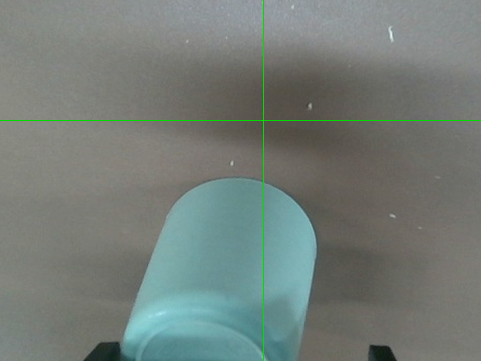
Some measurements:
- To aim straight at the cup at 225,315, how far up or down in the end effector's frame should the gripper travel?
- 3.3cm up.
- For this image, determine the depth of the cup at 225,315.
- Approximately 11.8cm.
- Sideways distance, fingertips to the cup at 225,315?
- 0.4cm to the left.
